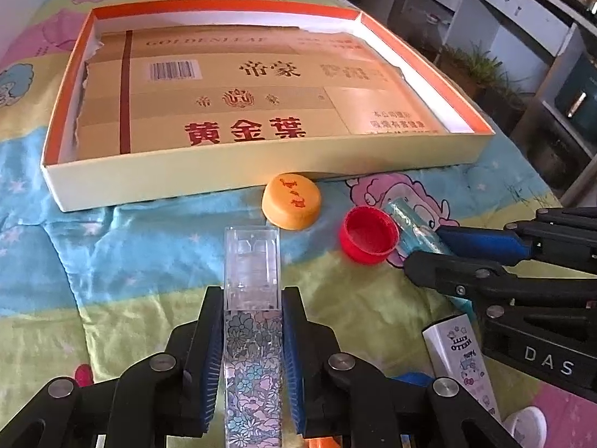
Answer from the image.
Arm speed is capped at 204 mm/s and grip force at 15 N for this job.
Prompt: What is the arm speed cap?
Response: 204 mm/s

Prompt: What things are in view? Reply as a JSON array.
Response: ["shallow cardboard tray", "orange cap", "red cap", "clear case with floral pattern", "white tube with writing", "patterned cloth", "black gripper", "green plant"]

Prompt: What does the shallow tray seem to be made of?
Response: It seems to be made of cardboard.

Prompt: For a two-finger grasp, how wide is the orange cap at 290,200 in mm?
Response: 30 mm.

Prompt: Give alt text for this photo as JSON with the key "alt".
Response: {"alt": "Black gripper jaws around a clear floral case on a patterned cloth, with small caps and a shallow cardboard tray beyond"}

